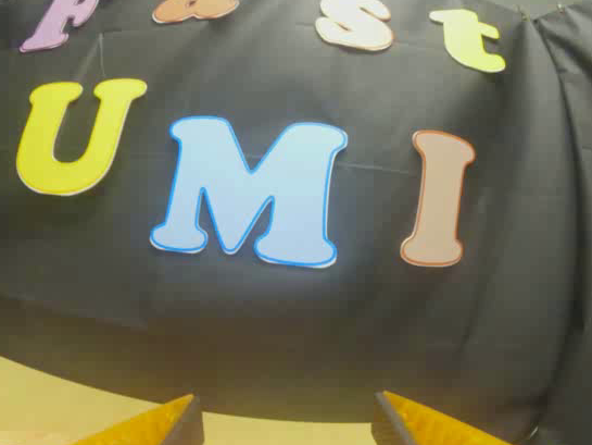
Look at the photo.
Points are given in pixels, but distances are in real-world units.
Q: Calculate the distance from the spot at pixel column 435, row 215 to the spot at pixel column 357, row 328.
A: about 28.1 centimeters
Q: At what distance from the camera does the spot at pixel column 499, row 167 appear?
A: about 64.6 centimeters
Q: Is it more than 30 centimeters from the camera to the spot at pixel column 74, row 181? Return a boolean.
A: true
Q: Distance of the spot at pixel column 179, row 56 from the lens?
A: about 64.1 centimeters
Q: Could you check if the spot at pixel column 453, row 157 is closer to the camera than 90 centimeters? Return a boolean.
A: true
